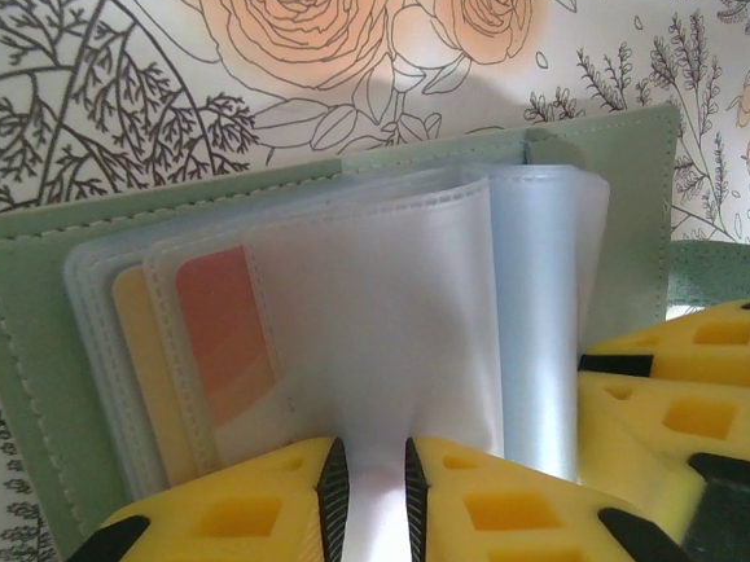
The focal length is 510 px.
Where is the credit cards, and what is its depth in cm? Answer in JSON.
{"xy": [223, 338], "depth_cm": 7.7}
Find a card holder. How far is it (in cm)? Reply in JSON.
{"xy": [22, 351], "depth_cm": 7.0}
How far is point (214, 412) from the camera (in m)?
0.080
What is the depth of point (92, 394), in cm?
7.5
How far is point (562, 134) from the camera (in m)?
0.120
